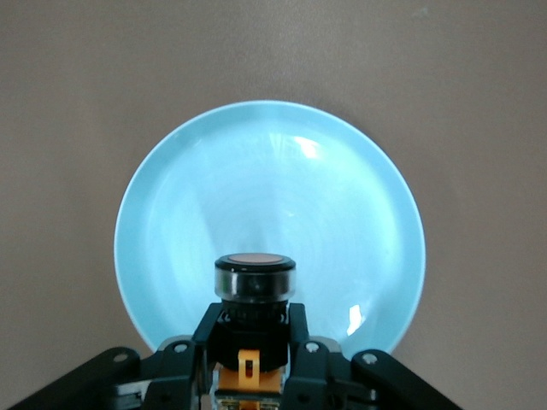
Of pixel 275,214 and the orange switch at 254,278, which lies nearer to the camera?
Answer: The orange switch at 254,278
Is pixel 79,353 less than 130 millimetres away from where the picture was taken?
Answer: No
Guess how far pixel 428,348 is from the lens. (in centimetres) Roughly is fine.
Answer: About 22 centimetres
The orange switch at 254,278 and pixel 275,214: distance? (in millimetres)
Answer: About 81 millimetres
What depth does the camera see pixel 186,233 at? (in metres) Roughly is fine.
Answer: About 0.21 metres
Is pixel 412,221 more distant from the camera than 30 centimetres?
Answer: No
